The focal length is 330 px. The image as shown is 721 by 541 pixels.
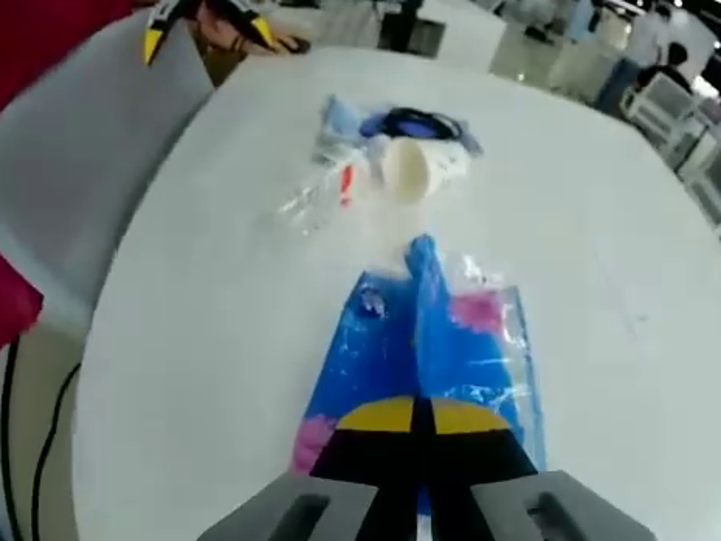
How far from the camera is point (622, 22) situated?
2.45 meters

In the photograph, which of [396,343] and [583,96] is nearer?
[396,343]

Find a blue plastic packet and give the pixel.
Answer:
(422, 330)

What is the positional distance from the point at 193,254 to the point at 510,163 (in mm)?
437

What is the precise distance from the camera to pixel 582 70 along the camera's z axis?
315.8 centimetres

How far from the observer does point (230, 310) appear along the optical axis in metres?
0.26

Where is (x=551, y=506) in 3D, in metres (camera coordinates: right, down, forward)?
(0.037, 0.052, 0.048)

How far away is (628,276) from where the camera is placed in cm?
33.2

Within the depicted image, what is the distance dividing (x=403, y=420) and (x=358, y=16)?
203.8cm

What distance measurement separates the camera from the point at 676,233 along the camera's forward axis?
423 mm

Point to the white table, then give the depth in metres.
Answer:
[647,307], 0.303 metres

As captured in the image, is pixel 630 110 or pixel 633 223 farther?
pixel 630 110

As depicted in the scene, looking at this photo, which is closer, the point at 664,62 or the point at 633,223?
the point at 633,223

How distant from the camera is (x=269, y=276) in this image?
0.918 feet

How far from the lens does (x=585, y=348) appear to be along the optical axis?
26.6cm

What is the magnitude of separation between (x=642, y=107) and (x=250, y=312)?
3114 mm

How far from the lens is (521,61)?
340.3 centimetres

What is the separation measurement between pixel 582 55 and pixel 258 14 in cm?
488.8

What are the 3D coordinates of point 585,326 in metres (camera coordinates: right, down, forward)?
(0.229, 0.062, 0.281)
